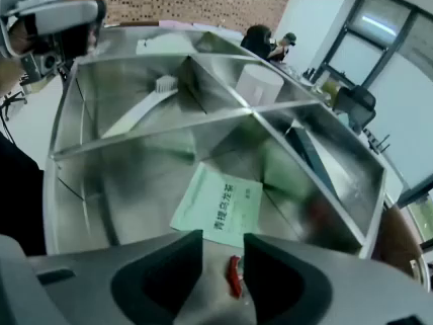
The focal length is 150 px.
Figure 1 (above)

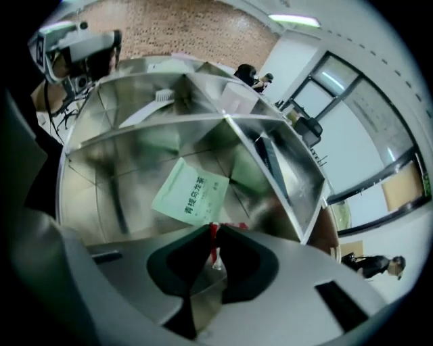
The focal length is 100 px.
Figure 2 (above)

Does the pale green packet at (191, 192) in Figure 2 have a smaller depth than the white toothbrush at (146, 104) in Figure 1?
yes
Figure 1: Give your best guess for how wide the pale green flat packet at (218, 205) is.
about 3.5 inches
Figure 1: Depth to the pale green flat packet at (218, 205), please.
about 6.5 inches
